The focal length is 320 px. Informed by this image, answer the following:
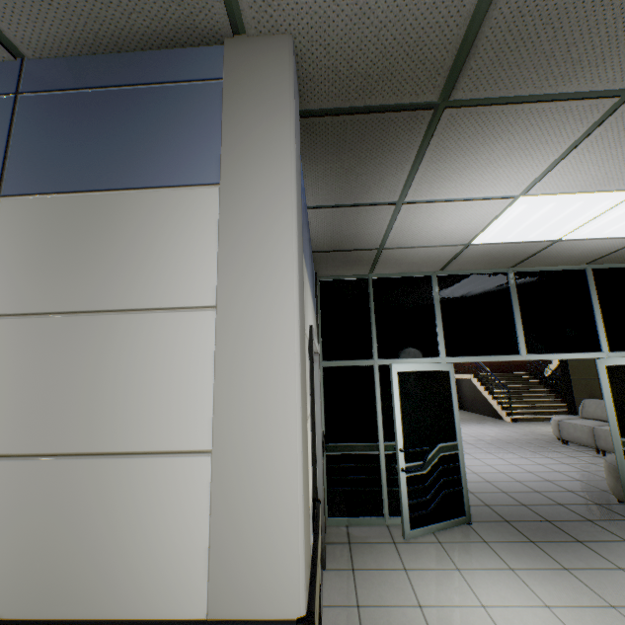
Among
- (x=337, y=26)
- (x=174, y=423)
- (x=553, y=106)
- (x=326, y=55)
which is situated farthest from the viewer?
(x=553, y=106)

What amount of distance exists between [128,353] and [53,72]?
1.34 metres

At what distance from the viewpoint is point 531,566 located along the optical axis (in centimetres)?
304

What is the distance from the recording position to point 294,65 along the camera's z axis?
54.9 inches

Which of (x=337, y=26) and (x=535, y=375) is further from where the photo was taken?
(x=535, y=375)

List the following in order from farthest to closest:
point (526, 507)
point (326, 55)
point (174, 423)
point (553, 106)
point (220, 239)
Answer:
point (526, 507), point (553, 106), point (326, 55), point (220, 239), point (174, 423)

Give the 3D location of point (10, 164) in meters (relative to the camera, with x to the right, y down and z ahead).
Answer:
(-1.27, -0.62, 1.32)

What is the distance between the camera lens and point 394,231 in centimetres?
326

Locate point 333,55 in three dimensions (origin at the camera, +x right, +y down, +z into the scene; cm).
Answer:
(9, -118, 146)

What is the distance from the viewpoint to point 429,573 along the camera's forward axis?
298 cm

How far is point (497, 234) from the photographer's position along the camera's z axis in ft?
11.2

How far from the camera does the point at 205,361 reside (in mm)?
1120

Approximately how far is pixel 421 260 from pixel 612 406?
3117 mm

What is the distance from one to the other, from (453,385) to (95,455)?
417 cm

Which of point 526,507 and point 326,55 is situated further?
point 526,507

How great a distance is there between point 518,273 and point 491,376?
1175cm

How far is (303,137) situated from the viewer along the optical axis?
195 cm

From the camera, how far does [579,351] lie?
4.30 metres

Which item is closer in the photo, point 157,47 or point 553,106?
point 157,47

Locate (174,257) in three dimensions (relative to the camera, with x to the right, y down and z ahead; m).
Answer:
(-0.53, -0.21, 1.21)

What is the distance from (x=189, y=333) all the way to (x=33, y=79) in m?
1.39

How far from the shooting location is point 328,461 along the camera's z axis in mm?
4160

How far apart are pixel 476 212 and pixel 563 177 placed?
2.14 feet
